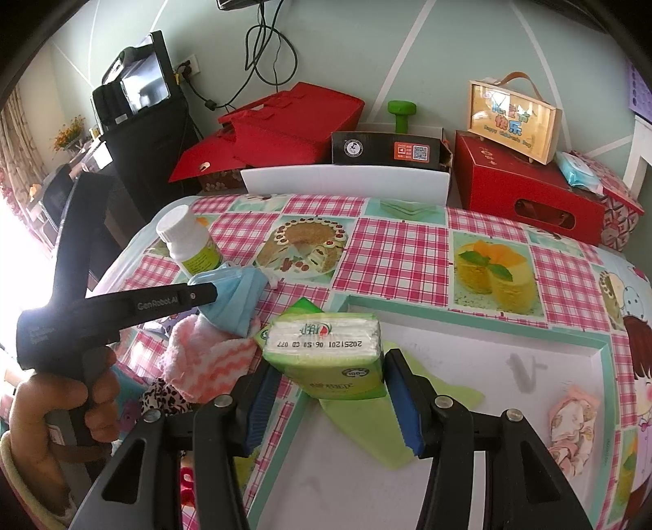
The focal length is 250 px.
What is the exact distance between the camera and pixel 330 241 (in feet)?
1.035

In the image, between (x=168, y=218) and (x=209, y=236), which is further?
(x=209, y=236)

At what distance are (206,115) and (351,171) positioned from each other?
2.218 ft

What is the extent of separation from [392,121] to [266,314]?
0.593m

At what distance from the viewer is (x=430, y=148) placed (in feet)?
1.088

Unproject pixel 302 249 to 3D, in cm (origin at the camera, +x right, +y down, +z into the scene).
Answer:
(-3.5, -4.9, 31.5)

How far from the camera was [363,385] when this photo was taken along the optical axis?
0.113 m

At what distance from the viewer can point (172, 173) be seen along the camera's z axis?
565mm

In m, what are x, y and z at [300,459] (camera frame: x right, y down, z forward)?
(-0.024, 0.133, 0.160)

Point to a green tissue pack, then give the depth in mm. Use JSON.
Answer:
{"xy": [326, 351], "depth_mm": 93}

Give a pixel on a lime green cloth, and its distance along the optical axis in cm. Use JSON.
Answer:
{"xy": [383, 424], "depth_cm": 16.0}

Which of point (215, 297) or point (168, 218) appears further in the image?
point (168, 218)

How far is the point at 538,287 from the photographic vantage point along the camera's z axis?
0.218 m

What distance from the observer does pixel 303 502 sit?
0.446ft

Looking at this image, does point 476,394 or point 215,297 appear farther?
point 215,297

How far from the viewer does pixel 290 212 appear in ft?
1.205

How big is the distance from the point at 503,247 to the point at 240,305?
0.316 meters

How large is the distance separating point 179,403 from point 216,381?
47 mm

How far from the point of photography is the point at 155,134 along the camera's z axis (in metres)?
0.497
